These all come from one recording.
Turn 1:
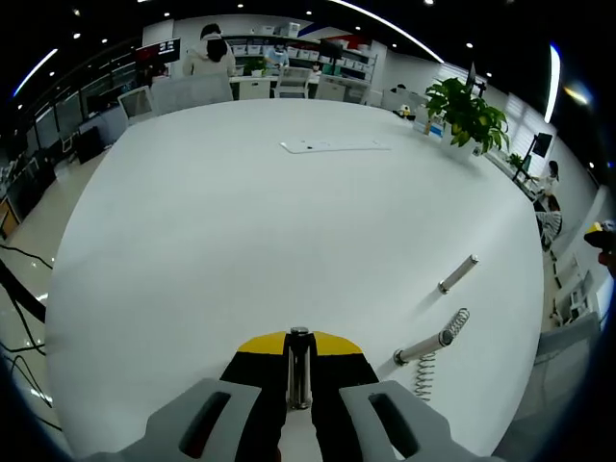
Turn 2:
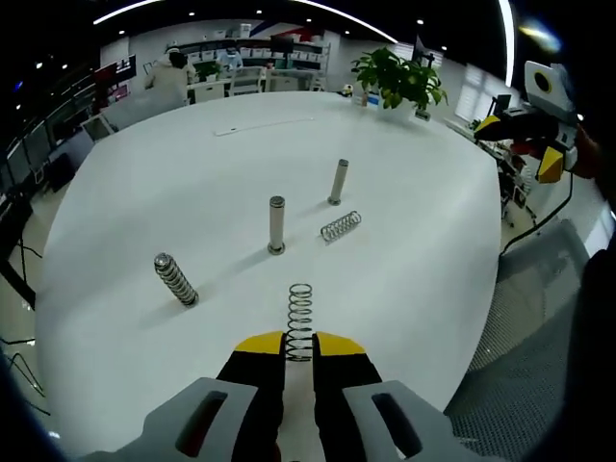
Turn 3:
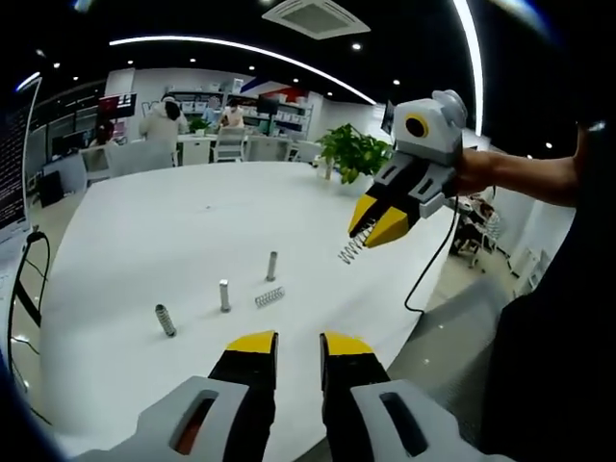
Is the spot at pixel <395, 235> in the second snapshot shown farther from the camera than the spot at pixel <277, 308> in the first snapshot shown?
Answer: yes
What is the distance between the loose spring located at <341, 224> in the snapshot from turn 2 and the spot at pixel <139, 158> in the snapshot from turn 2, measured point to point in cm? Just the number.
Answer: 45.6
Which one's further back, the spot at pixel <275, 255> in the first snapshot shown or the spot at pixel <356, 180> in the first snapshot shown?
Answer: spot at pixel <356, 180> in the first snapshot shown
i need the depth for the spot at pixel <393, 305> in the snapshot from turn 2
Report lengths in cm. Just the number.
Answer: 16.5
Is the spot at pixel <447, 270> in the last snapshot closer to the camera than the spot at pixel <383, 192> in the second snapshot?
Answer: no
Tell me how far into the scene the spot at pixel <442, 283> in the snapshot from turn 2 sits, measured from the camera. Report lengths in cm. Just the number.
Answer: 18.4
